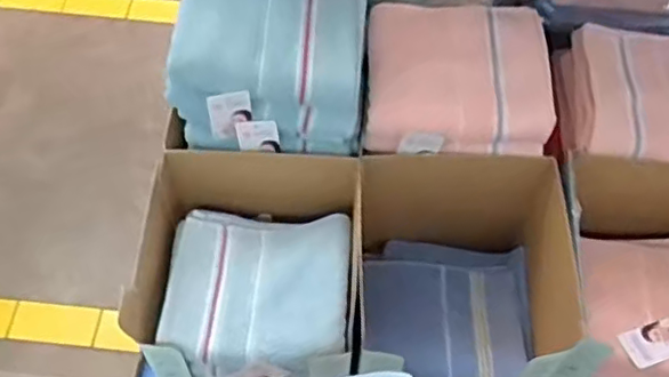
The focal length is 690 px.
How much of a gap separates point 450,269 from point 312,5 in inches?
13.09

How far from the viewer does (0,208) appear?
1876 millimetres

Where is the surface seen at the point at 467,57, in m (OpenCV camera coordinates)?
(0.135, -0.128, 0.722)

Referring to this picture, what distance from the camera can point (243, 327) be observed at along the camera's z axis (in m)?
0.655

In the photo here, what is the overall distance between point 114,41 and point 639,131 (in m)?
1.883

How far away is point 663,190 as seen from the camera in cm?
79.2

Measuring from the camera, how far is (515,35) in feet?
2.504

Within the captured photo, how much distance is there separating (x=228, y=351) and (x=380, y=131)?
0.274 meters

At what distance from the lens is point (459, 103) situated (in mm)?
707

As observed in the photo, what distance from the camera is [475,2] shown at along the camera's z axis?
786mm

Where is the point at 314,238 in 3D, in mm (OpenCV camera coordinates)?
(-21, 54, 718)

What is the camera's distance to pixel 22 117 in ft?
6.963

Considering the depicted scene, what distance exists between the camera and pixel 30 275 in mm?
1834

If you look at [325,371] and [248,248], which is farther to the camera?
[248,248]

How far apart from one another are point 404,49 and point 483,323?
0.312 meters

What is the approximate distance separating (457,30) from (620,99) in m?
0.192

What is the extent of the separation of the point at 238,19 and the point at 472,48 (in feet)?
0.781

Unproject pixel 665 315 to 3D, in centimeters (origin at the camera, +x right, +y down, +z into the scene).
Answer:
(35.2, 13.7, 72.0)

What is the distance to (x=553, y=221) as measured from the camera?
0.726 m
